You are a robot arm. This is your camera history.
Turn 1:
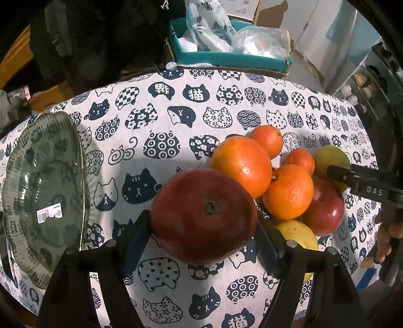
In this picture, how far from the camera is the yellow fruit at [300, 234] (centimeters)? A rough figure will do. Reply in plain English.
The yellow fruit at [300, 234] sits about 12 cm away.
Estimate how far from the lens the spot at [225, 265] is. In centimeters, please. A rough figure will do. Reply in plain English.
Estimated at 14 cm.
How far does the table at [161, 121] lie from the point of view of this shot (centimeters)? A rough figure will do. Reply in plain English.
It's about 17 cm away.
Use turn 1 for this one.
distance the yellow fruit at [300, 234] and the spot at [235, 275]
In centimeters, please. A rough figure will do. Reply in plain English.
I'd say 8 cm.
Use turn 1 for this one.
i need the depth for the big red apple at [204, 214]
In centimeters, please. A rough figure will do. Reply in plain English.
The camera is 8 cm from the big red apple at [204, 214].
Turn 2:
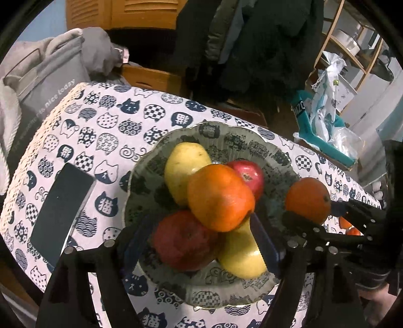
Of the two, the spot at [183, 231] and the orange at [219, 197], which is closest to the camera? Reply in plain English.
The orange at [219, 197] sits closer.
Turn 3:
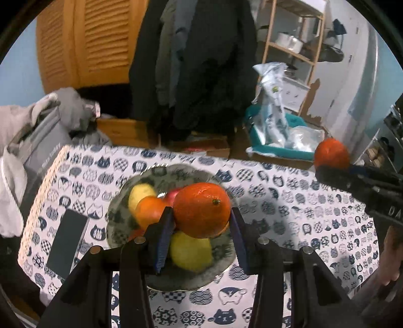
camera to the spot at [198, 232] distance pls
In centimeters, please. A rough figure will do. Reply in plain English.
Approximately 10 cm.
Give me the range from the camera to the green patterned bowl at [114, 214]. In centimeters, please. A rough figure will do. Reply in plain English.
Its depth is about 26 cm.
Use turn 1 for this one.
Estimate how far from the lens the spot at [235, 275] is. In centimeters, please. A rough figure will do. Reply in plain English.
14 cm from the camera.
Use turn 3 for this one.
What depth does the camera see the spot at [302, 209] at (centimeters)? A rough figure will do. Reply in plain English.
About 34 cm.
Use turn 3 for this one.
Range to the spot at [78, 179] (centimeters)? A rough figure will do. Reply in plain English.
It's roughly 30 cm from the lens.
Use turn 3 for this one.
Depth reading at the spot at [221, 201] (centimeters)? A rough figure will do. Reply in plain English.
It's roughly 10 cm from the lens.
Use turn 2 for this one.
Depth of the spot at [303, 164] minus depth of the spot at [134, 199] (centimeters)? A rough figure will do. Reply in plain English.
The gap is 10 cm.
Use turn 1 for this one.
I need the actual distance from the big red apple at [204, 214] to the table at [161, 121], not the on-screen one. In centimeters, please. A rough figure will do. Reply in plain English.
Estimated: 13 cm.
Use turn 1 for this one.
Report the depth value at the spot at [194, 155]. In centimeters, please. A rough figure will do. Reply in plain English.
It's 18 cm away.
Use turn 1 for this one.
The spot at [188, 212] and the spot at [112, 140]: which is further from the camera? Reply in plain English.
It would be the spot at [112, 140].
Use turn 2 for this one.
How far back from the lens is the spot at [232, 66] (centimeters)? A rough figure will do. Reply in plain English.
Roughly 38 cm.
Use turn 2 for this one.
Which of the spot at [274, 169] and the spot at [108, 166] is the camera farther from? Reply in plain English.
It would be the spot at [274, 169].
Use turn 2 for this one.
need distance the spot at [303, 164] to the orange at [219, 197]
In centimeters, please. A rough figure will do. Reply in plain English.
I'd say 25 cm.
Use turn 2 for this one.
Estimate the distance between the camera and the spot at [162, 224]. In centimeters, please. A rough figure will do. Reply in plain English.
I'd estimate 15 cm.
